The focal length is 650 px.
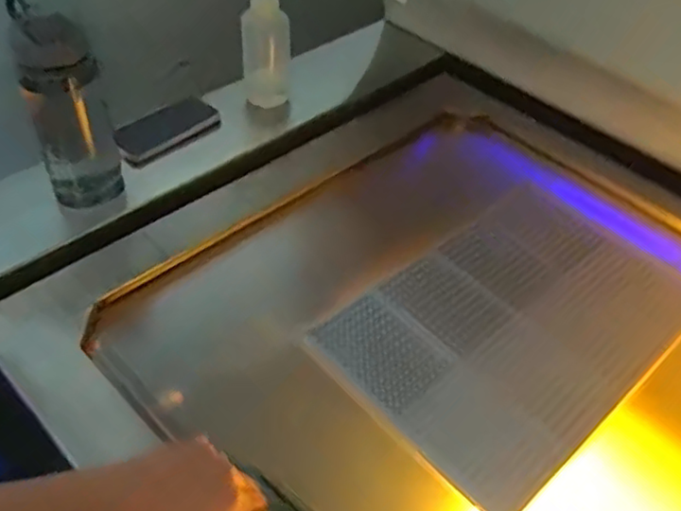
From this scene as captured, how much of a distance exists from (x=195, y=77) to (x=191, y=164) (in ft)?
2.045

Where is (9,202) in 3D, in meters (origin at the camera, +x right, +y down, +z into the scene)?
(-0.420, -0.067, 0.834)

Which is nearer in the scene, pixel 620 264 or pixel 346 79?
pixel 620 264

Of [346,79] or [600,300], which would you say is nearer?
[600,300]

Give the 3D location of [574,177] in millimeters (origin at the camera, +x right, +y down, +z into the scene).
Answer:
(381, -127, 1048)

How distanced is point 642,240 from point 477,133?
321 mm

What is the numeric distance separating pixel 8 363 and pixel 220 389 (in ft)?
1.082

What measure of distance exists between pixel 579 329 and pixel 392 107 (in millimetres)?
481

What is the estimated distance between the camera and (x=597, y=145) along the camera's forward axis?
102.0 cm

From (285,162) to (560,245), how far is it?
0.483 m

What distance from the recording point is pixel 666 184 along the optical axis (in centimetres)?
100.4

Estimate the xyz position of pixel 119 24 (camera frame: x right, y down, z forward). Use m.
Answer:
(-0.440, -0.462, 1.305)

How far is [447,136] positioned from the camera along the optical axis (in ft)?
3.417

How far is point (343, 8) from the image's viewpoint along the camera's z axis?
117.2 cm

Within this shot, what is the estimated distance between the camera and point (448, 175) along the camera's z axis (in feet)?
3.494

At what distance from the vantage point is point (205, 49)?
1450 millimetres

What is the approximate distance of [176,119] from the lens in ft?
3.074

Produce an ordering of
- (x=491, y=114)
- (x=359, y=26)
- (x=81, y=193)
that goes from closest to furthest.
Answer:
1. (x=81, y=193)
2. (x=491, y=114)
3. (x=359, y=26)

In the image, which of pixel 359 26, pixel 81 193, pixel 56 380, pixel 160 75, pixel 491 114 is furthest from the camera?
pixel 160 75

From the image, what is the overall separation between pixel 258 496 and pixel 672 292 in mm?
781

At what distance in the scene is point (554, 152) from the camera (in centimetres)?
104.2

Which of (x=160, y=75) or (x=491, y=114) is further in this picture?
(x=160, y=75)

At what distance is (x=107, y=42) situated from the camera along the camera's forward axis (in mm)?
1330
